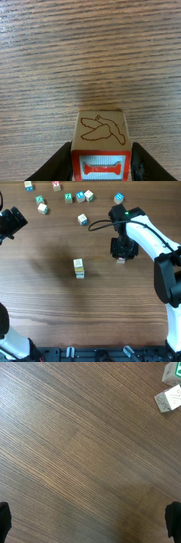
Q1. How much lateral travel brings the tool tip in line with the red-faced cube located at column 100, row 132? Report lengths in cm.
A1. left 0.1 centimetres

